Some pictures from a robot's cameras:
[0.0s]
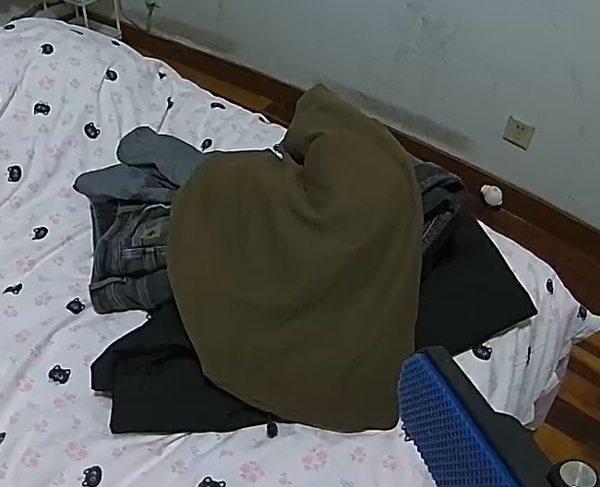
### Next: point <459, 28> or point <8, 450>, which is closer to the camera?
Point <8, 450>.

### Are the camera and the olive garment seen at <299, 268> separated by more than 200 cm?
No.

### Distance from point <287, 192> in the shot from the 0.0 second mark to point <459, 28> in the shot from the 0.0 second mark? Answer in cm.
106.2 cm.

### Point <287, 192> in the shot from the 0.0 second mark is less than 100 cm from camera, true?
Yes.

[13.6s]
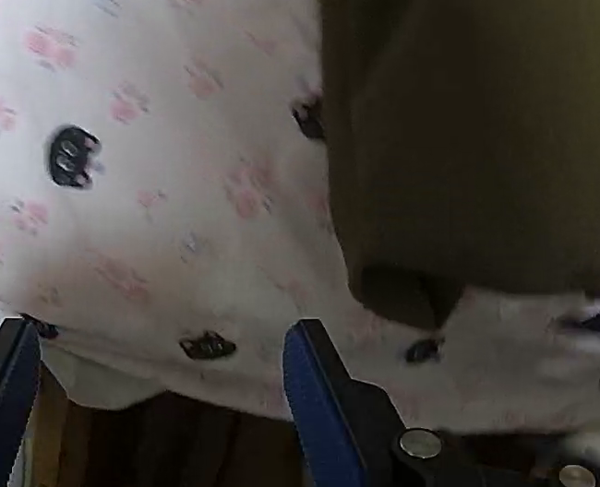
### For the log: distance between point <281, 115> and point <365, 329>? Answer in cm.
10.8 cm.

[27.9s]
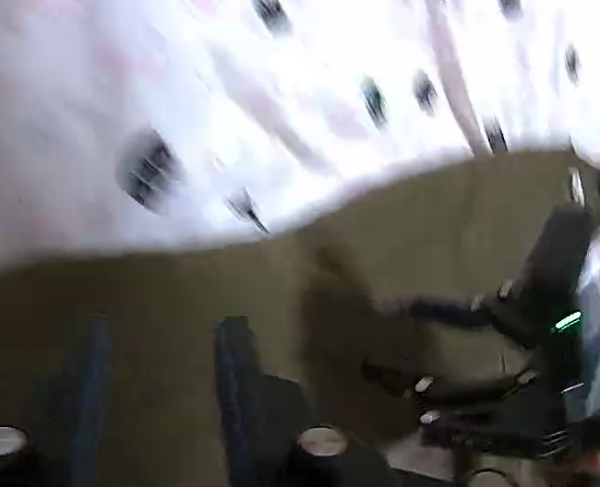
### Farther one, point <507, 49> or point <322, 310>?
Point <507, 49>.

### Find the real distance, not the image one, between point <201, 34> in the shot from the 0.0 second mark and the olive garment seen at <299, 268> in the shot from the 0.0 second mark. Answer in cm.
172.4 cm.

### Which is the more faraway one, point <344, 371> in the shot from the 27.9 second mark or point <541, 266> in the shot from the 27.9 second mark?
Point <344, 371> in the shot from the 27.9 second mark.

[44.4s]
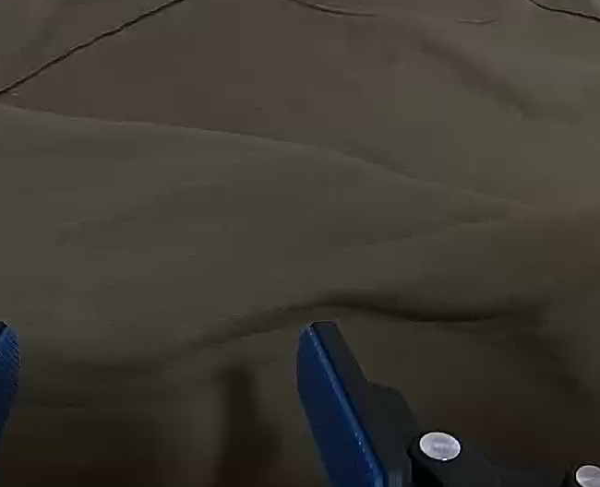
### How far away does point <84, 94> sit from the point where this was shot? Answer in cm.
21.1 cm.

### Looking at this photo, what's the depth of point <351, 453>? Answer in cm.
8.0 cm.

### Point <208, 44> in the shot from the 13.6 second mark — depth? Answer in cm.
25.9 cm.

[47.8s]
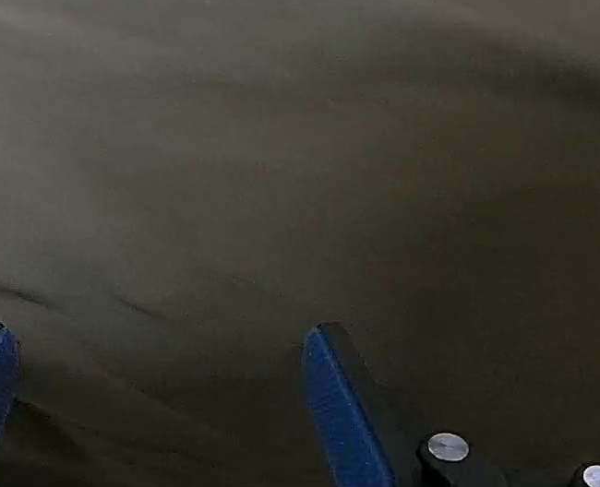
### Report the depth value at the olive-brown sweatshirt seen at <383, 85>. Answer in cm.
17.4 cm.

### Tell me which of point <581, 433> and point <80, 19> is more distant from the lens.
Point <80, 19>.

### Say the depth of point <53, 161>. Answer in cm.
16.3 cm.

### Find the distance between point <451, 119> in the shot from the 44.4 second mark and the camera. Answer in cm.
25.3 cm.

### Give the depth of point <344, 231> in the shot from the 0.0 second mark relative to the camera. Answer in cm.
71.6 cm.

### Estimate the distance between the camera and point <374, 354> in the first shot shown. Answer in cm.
71.6 cm.

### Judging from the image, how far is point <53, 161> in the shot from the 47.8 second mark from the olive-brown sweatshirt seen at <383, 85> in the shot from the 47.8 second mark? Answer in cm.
10.7 cm.

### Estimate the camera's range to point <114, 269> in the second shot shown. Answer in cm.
26.0 cm.

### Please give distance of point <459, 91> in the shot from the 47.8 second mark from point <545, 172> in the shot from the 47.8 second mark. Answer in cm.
3.8 cm.

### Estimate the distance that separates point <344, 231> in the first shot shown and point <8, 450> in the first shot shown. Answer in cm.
51.1 cm.

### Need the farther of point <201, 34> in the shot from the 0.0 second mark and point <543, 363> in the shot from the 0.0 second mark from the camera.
Point <201, 34> in the shot from the 0.0 second mark.

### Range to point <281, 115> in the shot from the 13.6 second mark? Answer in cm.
25.8 cm.

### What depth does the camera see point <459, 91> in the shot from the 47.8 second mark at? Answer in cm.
17.4 cm.

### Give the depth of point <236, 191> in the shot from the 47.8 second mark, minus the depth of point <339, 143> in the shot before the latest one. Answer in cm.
-7.0 cm.

